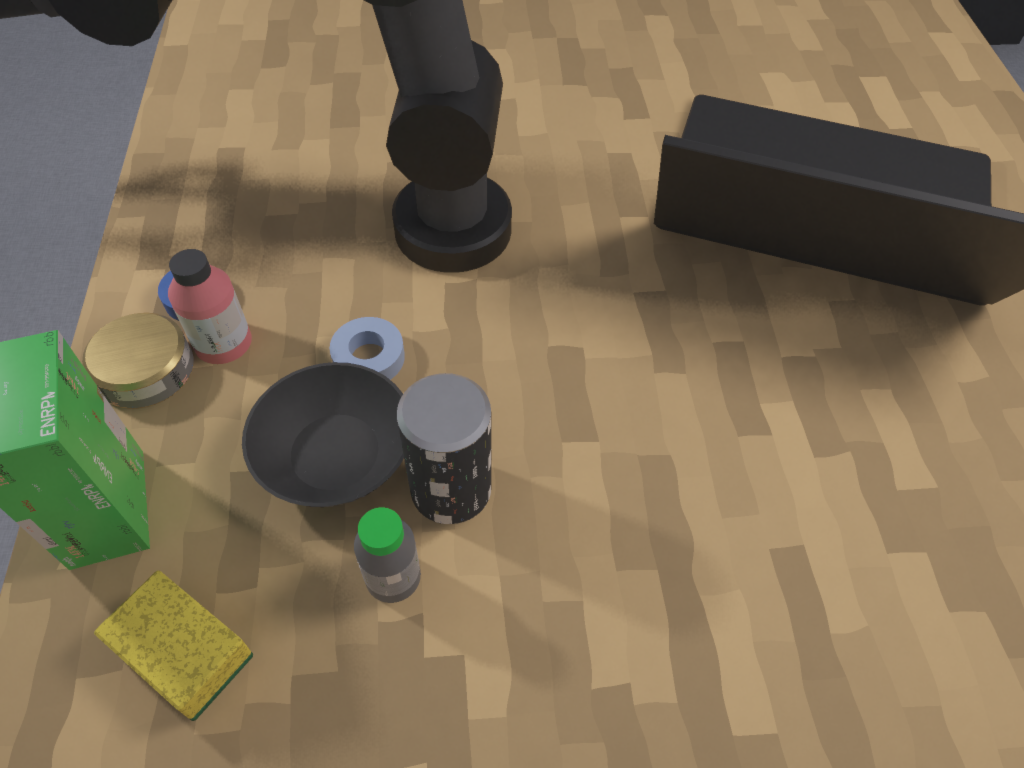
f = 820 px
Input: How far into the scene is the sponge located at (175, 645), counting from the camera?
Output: The camera is 55.9 centimetres from the sponge located at (175, 645).
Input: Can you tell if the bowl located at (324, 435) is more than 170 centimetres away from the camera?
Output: No
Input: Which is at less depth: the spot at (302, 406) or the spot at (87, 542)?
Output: The spot at (87, 542) is in front.
